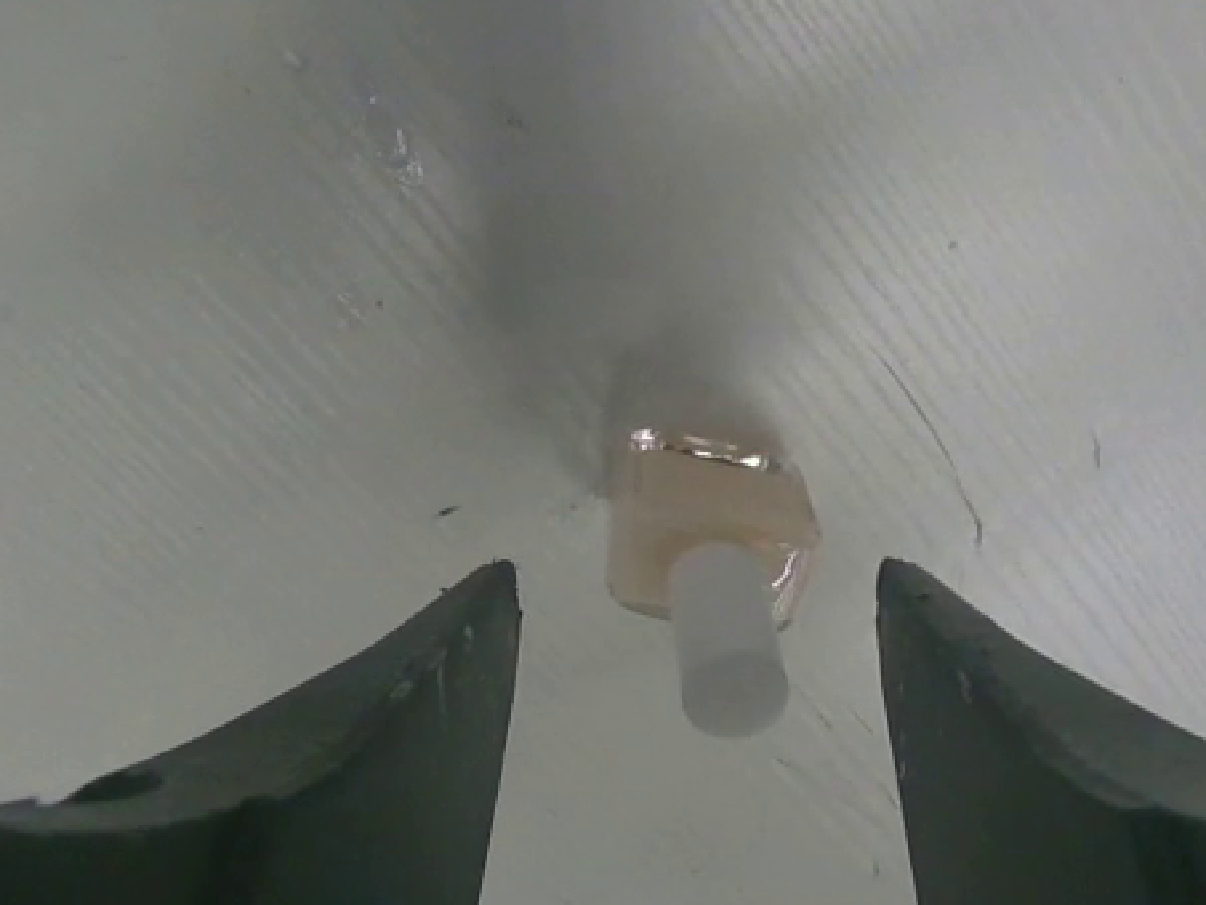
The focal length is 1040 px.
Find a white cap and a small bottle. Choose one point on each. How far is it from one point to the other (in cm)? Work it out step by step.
White cap: at (736, 688), depth: about 16.1 cm
Small bottle: at (712, 541), depth: about 18.3 cm
Offset in the image plane: about 2.1 cm
Depth offset = 18.3 - 16.1 = 2.2 cm
Total distance = sqrt(offset in the image plane^2 + depth offset^2) = sqrt(2.1^2 + 2.2^2) = 3.0 cm
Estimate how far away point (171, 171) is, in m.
0.174
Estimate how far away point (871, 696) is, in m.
0.233
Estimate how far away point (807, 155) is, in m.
0.180
